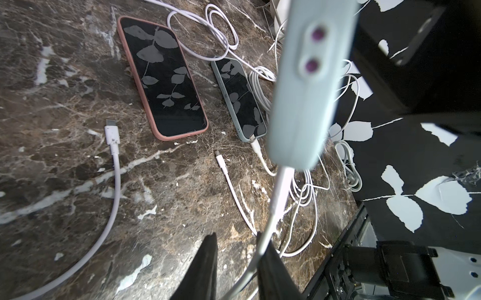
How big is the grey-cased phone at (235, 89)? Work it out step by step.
True span: about 14.6 cm
Edges: (224, 59), (255, 138)
Span in pixels = sqrt((255 - 224)^2 + (138 - 59)^2) = 85 px
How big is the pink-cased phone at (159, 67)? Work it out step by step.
True span: about 15.9 cm
Edges: (142, 19), (184, 137)
Span in pixels = sqrt((184 - 142)^2 + (137 - 19)^2) = 125 px
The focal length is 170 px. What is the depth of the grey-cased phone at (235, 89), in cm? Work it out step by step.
Distance from the camera = focal length * true span / span in pixels = 170 * 14.6 / 85 = 29.2 cm
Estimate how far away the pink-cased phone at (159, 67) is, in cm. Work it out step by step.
Distance from the camera = focal length * true span / span in pixels = 170 * 15.9 / 125 = 21.6 cm
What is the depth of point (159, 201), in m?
0.173
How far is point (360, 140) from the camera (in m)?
0.599
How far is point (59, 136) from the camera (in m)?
0.138
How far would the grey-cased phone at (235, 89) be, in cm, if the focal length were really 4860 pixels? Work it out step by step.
Distance from the camera = focal length * true span / span in pixels = 4860 * 14.6 / 85 = 834.8 cm
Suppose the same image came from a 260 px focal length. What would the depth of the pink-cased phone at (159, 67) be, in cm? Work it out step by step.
Distance from the camera = focal length * true span / span in pixels = 260 * 15.9 / 125 = 33.1 cm
